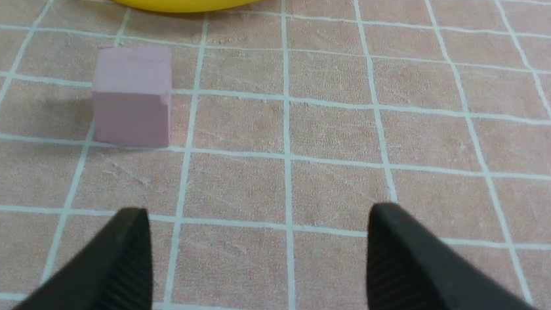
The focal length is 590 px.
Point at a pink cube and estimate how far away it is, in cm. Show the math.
Location: (132, 73)
Opposite edges: (132, 46), (132, 146)
Size in the image = 146 − 46 = 100 px
True size ≈ 4.8 cm
Distance from the camera = focal length × true size / size in the image = 590 × 4.8 / 100 = 28.3 cm
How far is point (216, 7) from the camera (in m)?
0.344
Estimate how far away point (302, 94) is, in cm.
32.0
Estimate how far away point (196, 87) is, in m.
0.319
